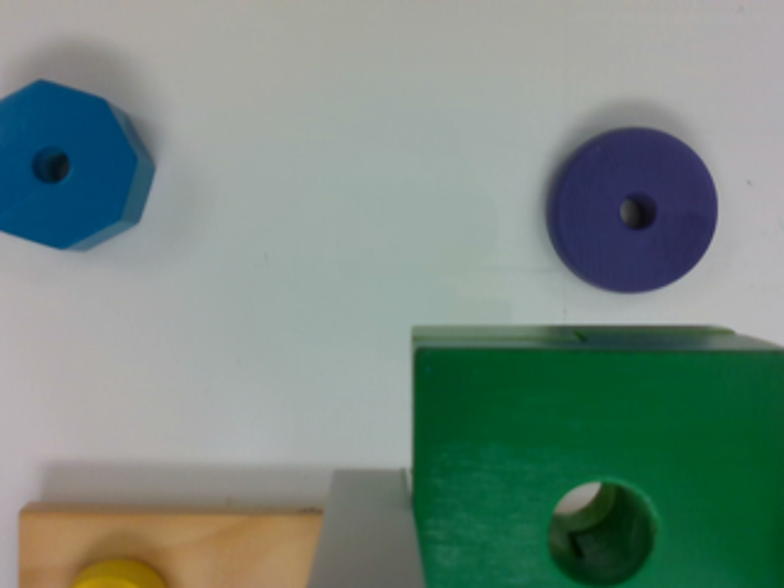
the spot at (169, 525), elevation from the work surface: 2.1 centimetres
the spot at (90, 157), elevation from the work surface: 2.6 centimetres
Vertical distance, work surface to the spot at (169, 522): 2.1 centimetres
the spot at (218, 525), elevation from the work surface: 2.1 centimetres
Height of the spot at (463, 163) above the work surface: 0.0 centimetres
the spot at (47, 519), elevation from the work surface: 1.9 centimetres
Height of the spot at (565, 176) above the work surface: 1.6 centimetres
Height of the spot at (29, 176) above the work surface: 2.6 centimetres
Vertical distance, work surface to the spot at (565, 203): 1.7 centimetres
